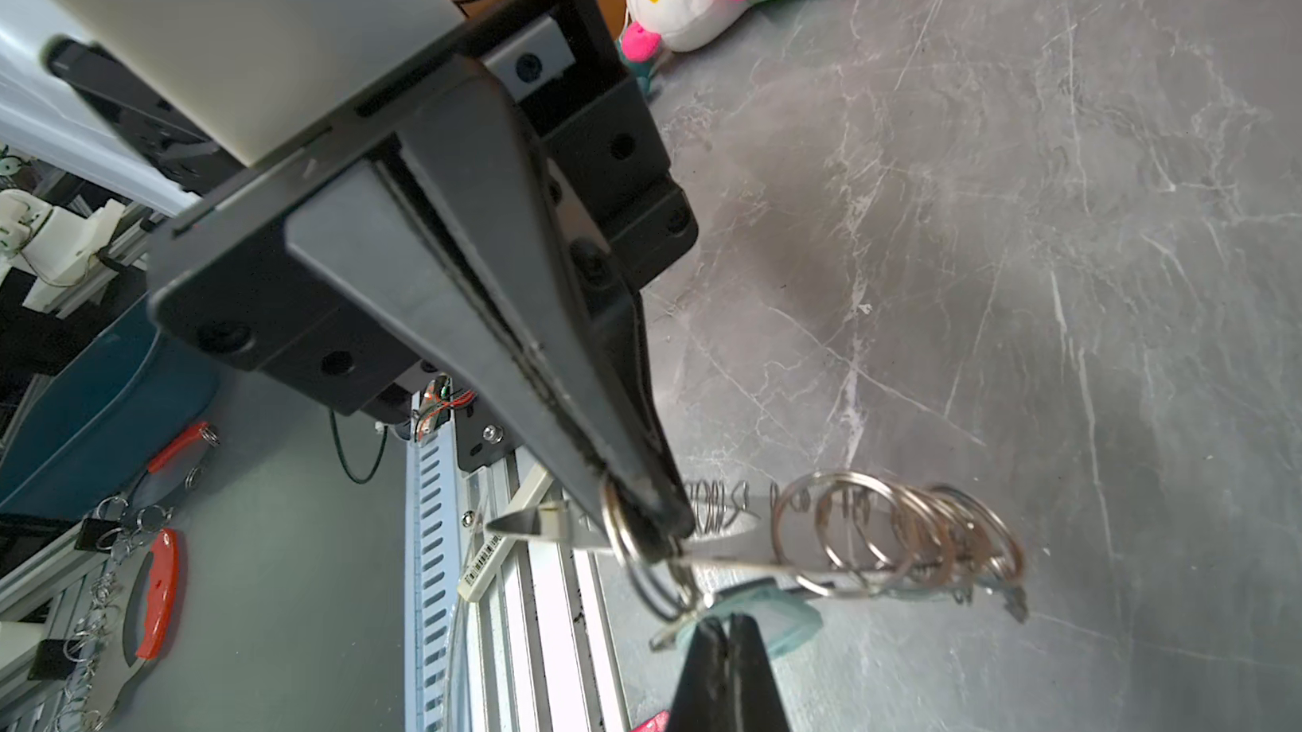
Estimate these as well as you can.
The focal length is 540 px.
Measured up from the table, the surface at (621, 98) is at 19.6 cm.
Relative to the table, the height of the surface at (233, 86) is 23.9 cm.
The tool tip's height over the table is 16.2 cm.
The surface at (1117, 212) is 0.0 cm above the table.
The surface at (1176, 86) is 0.0 cm above the table.
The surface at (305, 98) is 23.1 cm above the table.
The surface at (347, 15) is 23.6 cm above the table.
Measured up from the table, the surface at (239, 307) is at 22.1 cm.
